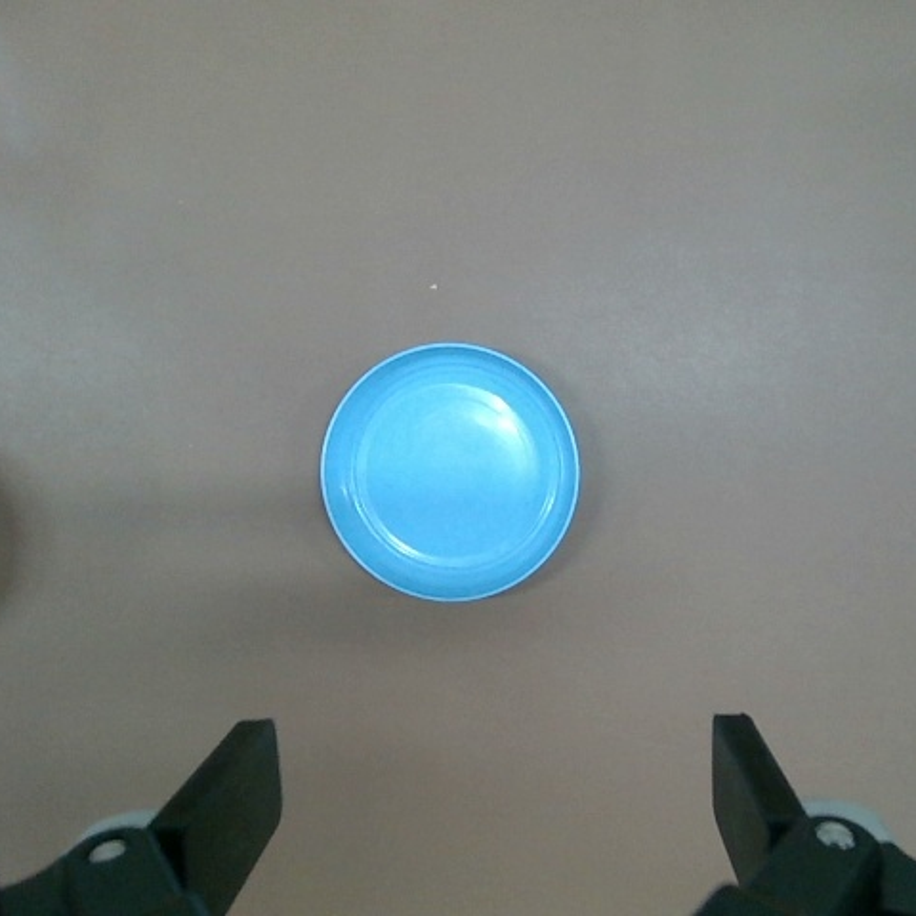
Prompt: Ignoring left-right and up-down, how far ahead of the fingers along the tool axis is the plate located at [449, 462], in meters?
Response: About 0.42 m

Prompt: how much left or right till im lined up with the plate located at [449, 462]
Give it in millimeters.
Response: 59 mm left

